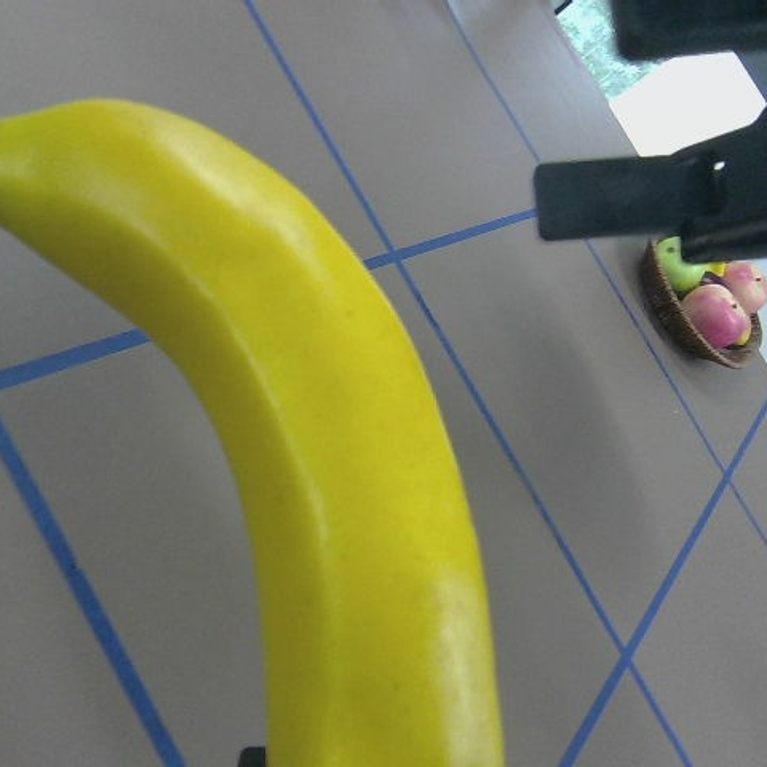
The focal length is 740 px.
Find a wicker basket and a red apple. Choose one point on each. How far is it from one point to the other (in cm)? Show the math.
Wicker basket: pixel (660, 296), depth ≈ 96.4 cm
Red apple: pixel (711, 307), depth ≈ 94.5 cm
Gap in the image plane ≈ 5.9 cm
Depth gap = 96.4 - 94.5 = 1.9 cm
Total distance = √(gap in the image plane² + depth gap²) = √(5.9² + 1.9²) = 6.2 cm
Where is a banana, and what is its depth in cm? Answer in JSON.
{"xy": [178, 227], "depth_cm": 11.8}
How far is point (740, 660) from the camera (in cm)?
75.9
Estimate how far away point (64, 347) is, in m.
0.414
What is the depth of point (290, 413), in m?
0.112
